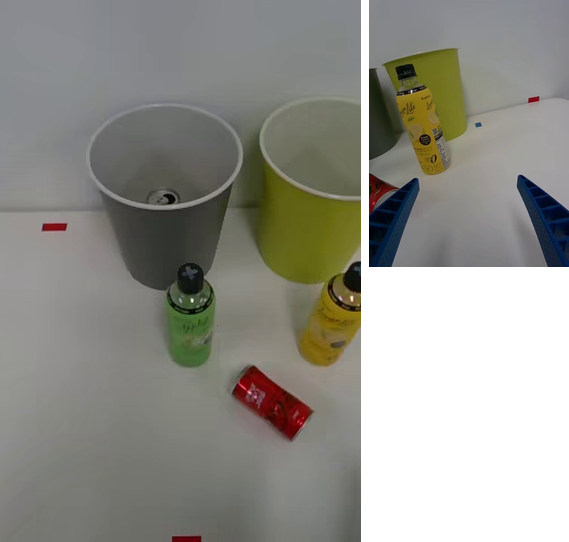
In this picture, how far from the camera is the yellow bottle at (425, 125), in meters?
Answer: 0.285
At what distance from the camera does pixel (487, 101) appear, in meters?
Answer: 0.620
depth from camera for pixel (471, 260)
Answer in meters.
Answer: 0.173
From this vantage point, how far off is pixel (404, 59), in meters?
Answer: 0.356
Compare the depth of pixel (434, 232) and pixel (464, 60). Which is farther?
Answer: pixel (464, 60)
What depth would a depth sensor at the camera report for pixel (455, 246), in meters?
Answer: 0.191
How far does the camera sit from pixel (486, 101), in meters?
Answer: 0.618
